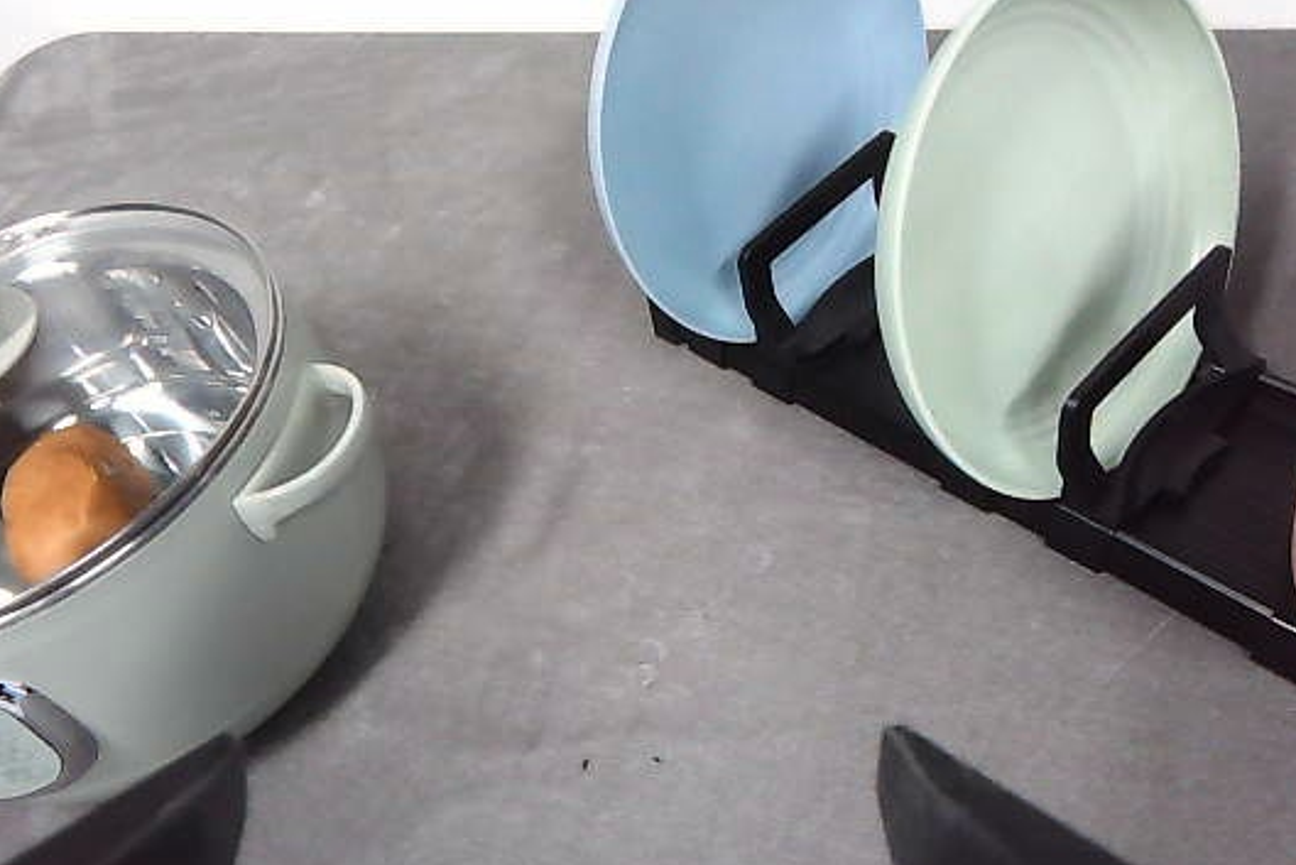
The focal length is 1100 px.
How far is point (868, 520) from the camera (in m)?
0.482
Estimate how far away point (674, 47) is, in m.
0.480
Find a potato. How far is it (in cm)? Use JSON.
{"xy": [72, 498], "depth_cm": 45.7}
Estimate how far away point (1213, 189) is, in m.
0.454
